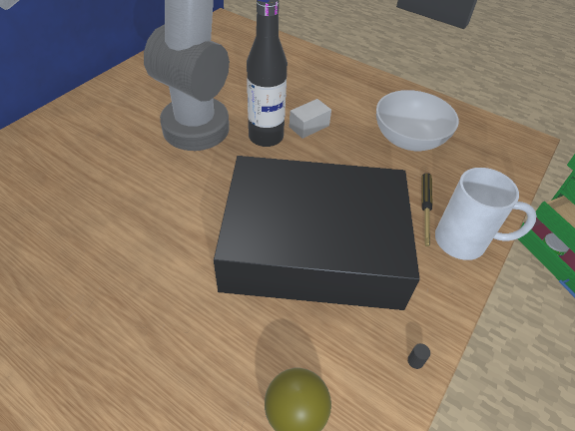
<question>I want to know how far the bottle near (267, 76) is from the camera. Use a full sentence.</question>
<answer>The range from the camera to the bottle near (267, 76) is 64.1cm.</answer>
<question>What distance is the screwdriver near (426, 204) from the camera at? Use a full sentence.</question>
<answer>The distance from the camera to the screwdriver near (426, 204) is 65.7cm.</answer>
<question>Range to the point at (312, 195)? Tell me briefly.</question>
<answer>The scene depth at the point at (312, 195) is 57.9cm.</answer>
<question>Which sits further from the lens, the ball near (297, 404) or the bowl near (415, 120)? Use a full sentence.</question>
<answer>Seen from the camera, of the bowl near (415, 120) and the ball near (297, 404) the further one is the bowl.</answer>
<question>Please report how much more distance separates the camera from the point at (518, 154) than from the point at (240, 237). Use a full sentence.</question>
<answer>The extra depth of the point at (518, 154) over the point at (240, 237) is 23.0cm.</answer>
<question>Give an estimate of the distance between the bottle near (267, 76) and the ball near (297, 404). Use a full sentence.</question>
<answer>The distance separating the bottle near (267, 76) and the ball near (297, 404) is roughly 43.7cm.</answer>
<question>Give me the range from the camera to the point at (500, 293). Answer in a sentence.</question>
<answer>The camera's distance to the point at (500, 293) comes out to 155.5cm.</answer>
